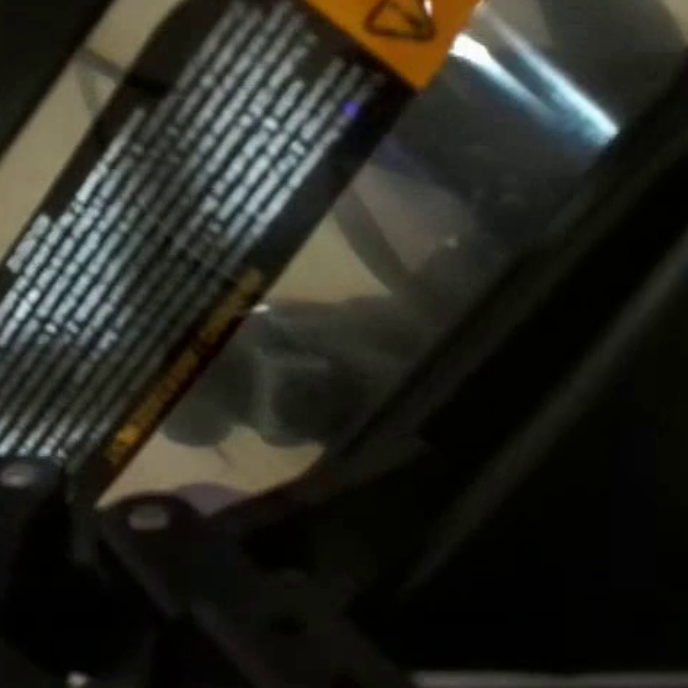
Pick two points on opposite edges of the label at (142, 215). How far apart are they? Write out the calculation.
Real size ~ 3.5 cm
Opposite edges: (70, 159), (254, 302)
Apparent size = sqrt((254 - 70)**2 + (302 - 159)**2) = 233 px
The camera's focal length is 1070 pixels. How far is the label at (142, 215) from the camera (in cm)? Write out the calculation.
Depth = focal length * real size / apparent size = 1070 * 3.5 / 233 = 16.1 cm
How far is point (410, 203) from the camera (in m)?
0.150
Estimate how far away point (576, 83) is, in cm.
14.2
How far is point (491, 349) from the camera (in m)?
0.122
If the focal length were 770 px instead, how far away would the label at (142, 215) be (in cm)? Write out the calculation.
Depth = focal length * real size / apparent size = 770 * 3.5 / 233 = 11.6 cm
